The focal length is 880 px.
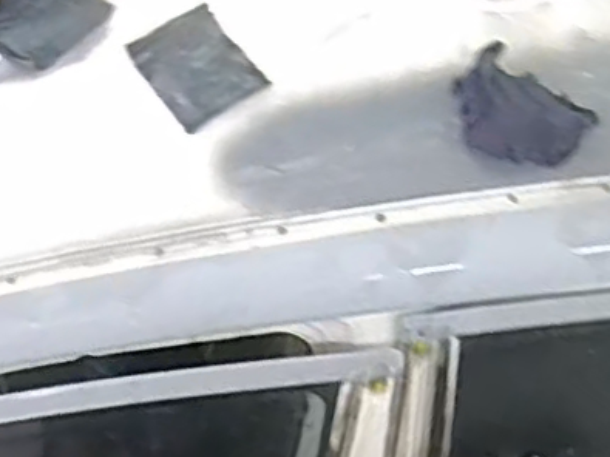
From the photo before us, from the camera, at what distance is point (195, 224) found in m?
0.74

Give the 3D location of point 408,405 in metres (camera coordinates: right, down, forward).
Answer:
(0.087, 0.151, 0.780)

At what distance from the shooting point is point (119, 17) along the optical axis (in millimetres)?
805

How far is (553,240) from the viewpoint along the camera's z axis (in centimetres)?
75.2

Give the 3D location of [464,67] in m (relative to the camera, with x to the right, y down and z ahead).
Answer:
(0.142, -0.146, 0.802)

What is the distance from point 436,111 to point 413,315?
0.18 m

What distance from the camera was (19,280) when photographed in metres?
0.72

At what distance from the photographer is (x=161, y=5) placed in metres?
0.81

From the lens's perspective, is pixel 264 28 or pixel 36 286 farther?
pixel 264 28

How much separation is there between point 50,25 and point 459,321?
1.538 feet

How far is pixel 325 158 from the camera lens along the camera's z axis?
0.77 meters

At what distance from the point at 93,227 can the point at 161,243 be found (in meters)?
0.06

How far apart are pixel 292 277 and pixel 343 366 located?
3.24 inches

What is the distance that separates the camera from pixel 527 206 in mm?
756

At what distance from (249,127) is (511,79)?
0.22 meters

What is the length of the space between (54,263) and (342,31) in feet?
1.10

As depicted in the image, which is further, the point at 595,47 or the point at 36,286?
the point at 595,47

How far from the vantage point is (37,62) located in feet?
2.64

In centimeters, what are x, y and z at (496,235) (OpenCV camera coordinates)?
(15.5, 0.5, 74.1)

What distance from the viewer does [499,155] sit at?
747 millimetres
